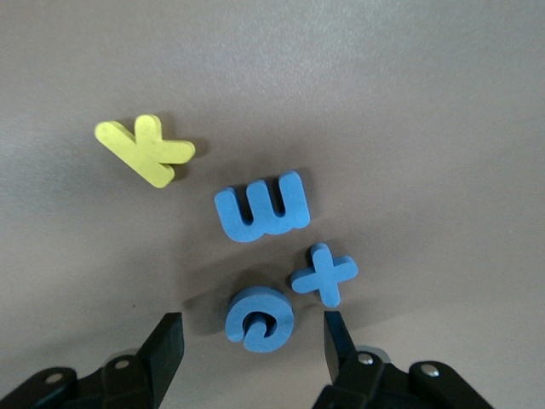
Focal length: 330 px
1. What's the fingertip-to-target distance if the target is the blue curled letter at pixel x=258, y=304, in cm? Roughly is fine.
2 cm
